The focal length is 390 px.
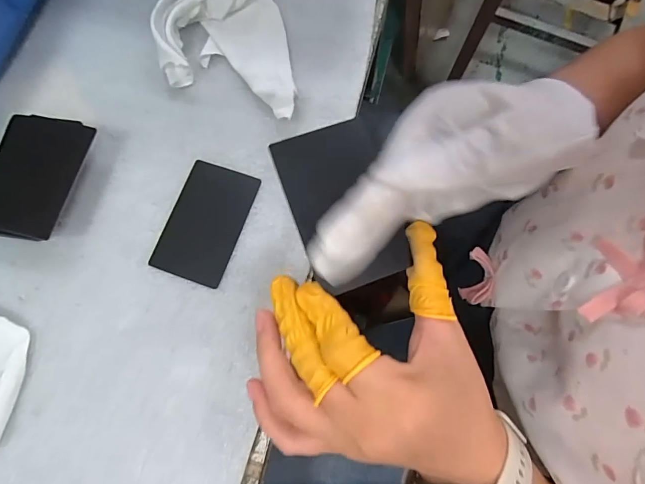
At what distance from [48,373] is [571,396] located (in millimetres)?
305

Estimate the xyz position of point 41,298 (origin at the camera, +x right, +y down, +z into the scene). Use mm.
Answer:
(-193, 38, 263)

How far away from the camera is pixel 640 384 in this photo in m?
0.172

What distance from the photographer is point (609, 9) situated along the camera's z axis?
3.610ft

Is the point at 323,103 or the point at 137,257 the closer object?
the point at 137,257

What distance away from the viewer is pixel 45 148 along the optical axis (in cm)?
26.7

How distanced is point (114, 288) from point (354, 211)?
18.7 cm

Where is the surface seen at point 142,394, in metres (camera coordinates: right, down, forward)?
(-0.115, 0.096, 0.247)

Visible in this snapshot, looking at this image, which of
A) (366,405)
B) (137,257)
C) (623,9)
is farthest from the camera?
(623,9)

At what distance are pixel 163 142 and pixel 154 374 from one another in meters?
0.168

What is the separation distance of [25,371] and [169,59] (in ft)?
0.775

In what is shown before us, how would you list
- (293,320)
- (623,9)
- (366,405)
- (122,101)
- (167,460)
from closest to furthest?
(366,405)
(293,320)
(167,460)
(122,101)
(623,9)

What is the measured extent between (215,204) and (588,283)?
0.767 ft

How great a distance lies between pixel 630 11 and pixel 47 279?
1.425m

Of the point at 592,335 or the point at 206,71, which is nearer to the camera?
the point at 592,335

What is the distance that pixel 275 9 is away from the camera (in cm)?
31.0

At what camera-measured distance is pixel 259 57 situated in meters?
0.302

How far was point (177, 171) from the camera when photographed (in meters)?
0.287

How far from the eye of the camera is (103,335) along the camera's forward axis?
25.8 cm

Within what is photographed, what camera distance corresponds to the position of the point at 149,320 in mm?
260

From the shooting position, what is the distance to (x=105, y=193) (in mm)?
281

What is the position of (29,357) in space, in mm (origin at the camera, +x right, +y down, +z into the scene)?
(-193, 76, 252)

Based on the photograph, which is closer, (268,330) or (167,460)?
(268,330)
